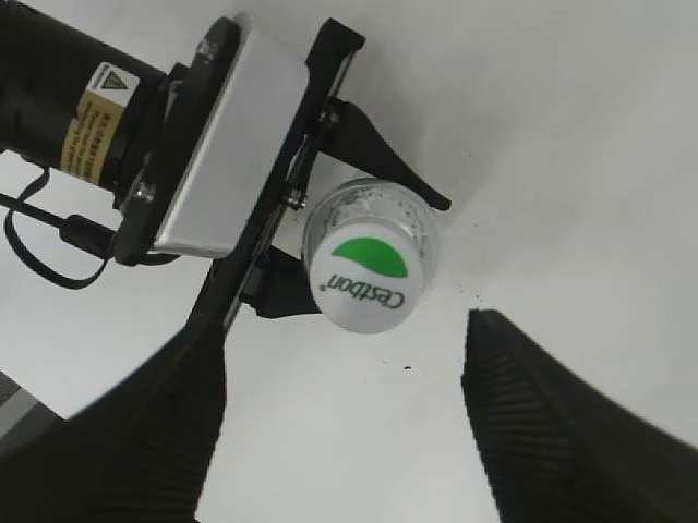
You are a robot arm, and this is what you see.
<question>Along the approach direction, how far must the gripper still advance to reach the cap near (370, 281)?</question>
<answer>2.9 cm</answer>
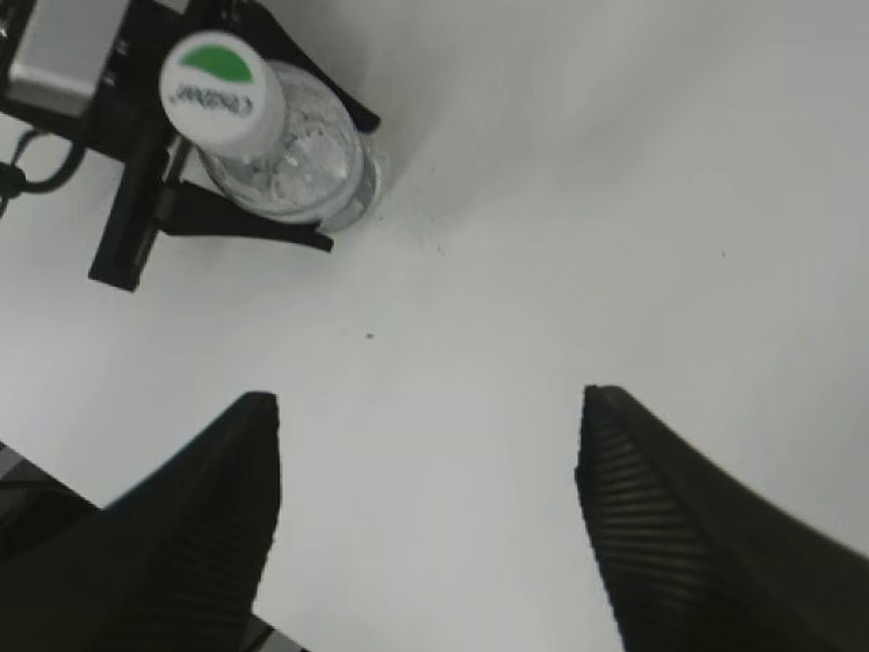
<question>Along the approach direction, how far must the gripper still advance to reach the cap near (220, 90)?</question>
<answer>10.1 cm</answer>
